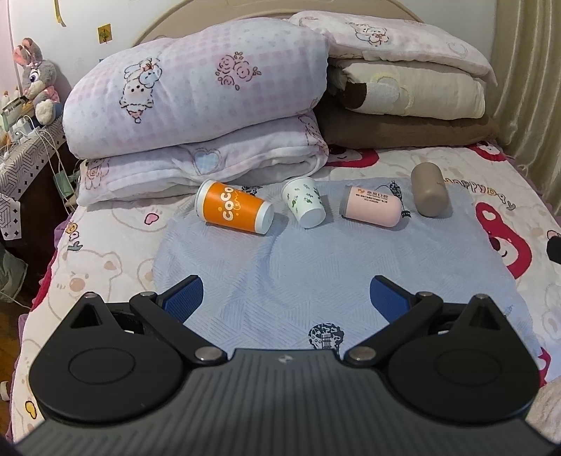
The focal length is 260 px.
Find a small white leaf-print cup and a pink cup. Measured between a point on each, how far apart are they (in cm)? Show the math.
Small white leaf-print cup: at (304, 206), depth ≈ 47.0 cm
Pink cup: at (372, 206), depth ≈ 45.8 cm
Difference across the image ≈ 12.4 cm
Depth difference = 47.0 - 45.8 = 1.2 cm
Distance = √(difference across the image² + depth difference²) = √(12.4² + 1.2²) = 12.5 cm
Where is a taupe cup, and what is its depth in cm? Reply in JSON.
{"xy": [430, 194], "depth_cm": 45.5}
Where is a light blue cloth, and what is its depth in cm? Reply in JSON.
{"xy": [316, 274], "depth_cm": 42.5}
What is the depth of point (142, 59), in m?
0.45
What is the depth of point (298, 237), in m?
0.48
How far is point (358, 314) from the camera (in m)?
0.36
